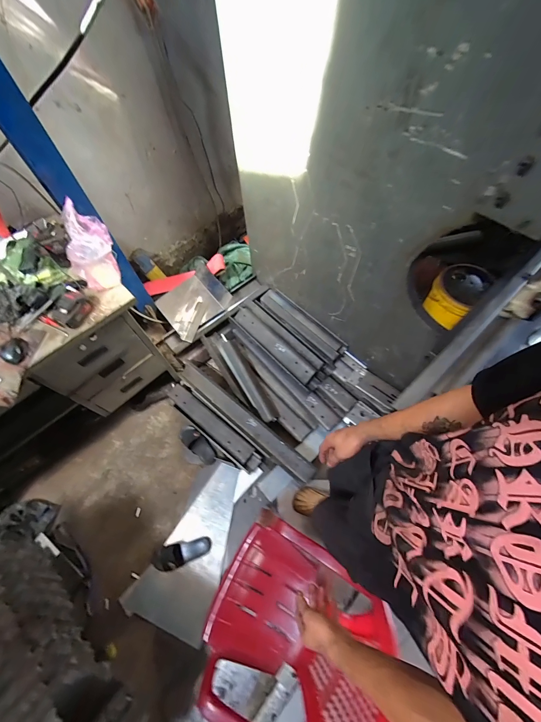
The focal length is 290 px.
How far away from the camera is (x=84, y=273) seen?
3.143 feet

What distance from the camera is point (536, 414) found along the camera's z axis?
0.237 metres

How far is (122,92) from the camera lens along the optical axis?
3.738ft

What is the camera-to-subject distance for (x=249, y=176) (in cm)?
123.3

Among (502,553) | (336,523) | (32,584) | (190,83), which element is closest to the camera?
(502,553)

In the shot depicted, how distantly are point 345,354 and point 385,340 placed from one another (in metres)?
0.289

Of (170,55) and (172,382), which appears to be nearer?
(170,55)

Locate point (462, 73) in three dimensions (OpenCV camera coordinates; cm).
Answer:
(36.7, -54.8, 55.1)

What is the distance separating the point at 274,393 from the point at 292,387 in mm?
126

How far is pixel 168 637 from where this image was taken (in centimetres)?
116.2

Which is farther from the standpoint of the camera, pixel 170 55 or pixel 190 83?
pixel 190 83

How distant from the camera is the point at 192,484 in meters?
1.445

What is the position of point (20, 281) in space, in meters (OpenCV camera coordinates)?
(-0.891, -0.284, 1.029)

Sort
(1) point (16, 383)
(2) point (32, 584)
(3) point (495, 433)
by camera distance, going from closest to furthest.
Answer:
1. (3) point (495, 433)
2. (1) point (16, 383)
3. (2) point (32, 584)

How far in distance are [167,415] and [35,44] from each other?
1.515 meters

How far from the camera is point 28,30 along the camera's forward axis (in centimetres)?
89.5

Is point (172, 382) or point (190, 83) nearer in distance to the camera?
point (190, 83)

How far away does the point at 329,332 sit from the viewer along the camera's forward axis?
154.9cm

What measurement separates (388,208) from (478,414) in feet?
2.253

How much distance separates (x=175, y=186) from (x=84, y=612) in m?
2.053

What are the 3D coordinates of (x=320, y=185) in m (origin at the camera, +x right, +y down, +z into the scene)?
(0.175, -0.611, 1.003)

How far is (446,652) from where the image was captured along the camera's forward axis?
0.250 metres

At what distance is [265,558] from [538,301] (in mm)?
1047
